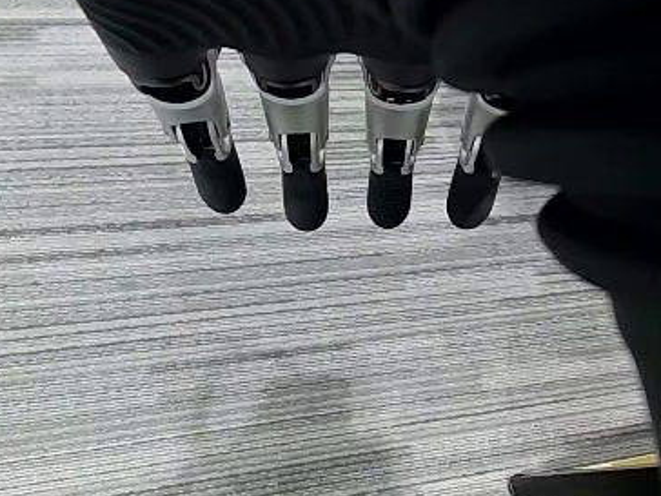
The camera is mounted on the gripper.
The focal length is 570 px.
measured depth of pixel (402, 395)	62 cm
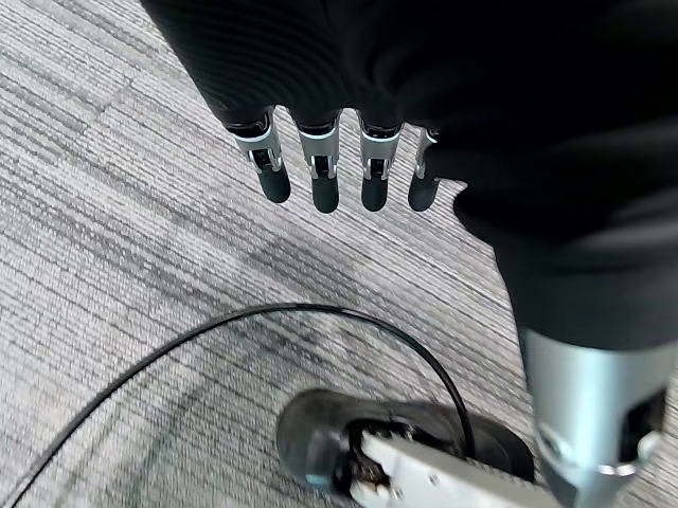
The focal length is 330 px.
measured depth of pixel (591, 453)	7 cm
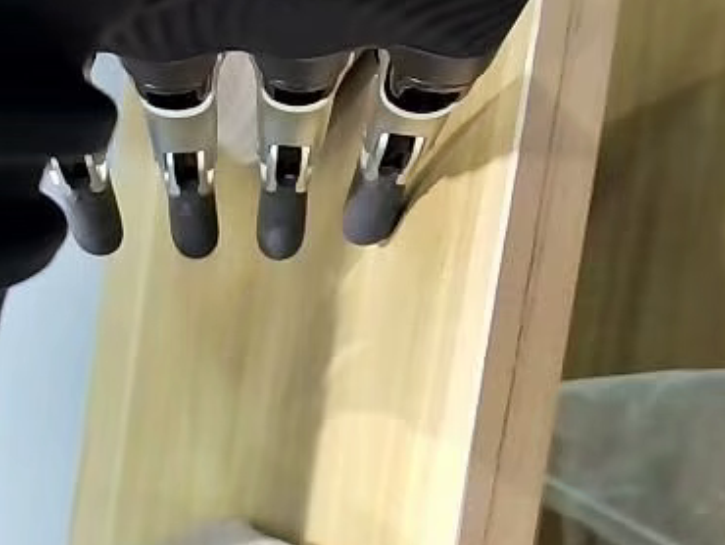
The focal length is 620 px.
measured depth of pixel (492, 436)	12 cm
